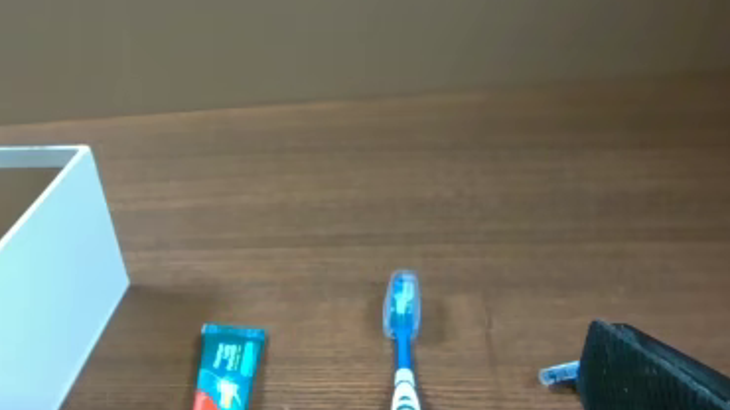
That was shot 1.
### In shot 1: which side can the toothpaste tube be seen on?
left

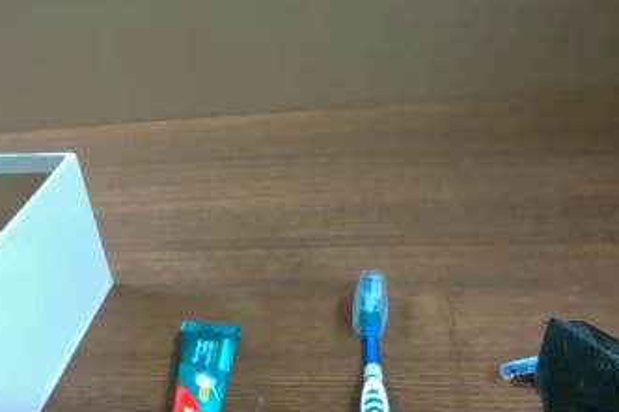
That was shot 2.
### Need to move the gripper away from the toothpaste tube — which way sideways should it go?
right

